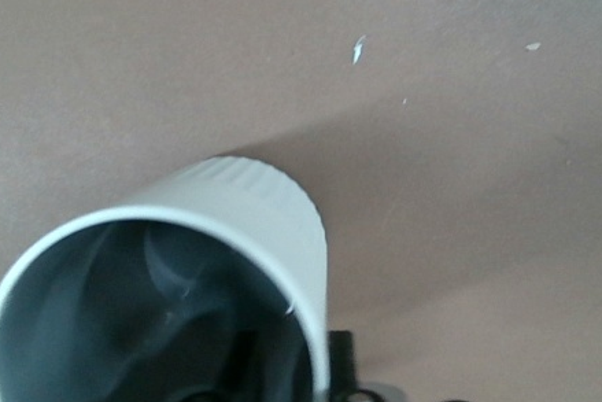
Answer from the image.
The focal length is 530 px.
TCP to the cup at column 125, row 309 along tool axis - 19 millimetres.
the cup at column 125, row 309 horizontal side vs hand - Left.
